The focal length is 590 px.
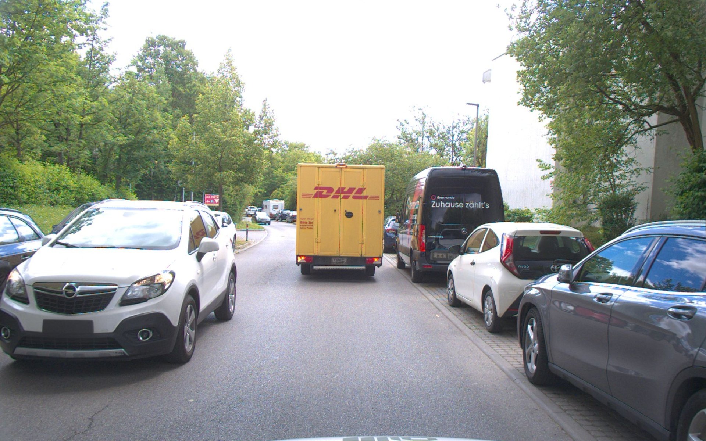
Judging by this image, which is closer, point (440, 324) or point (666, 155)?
point (440, 324)

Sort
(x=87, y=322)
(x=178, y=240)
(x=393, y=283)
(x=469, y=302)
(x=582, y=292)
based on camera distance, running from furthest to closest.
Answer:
(x=393, y=283) → (x=469, y=302) → (x=178, y=240) → (x=87, y=322) → (x=582, y=292)

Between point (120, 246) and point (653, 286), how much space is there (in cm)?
520

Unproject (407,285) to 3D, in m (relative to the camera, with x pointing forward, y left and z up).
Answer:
(13.59, -1.11, -1.50)

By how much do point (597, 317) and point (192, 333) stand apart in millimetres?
3945

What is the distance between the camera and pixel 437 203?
510 inches

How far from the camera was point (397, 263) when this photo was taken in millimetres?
19081

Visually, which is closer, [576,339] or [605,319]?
[605,319]

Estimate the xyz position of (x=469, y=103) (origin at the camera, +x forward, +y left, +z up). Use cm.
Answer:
(2546, -475, 464)

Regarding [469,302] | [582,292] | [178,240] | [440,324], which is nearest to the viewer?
[582,292]

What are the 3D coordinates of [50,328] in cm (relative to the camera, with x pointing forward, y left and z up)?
(524, 272, -94)

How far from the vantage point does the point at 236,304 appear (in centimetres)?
895

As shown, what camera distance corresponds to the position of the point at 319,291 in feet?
39.6

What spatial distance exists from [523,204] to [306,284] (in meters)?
13.5

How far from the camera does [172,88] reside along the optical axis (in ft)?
142

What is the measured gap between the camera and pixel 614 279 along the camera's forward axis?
4422 mm

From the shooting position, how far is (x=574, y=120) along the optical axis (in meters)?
16.7

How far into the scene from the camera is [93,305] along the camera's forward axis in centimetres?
561

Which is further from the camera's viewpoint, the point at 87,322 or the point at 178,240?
the point at 178,240

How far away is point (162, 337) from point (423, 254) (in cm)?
805

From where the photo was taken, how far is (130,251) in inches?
250

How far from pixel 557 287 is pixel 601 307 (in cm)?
82

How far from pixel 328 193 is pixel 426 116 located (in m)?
52.8
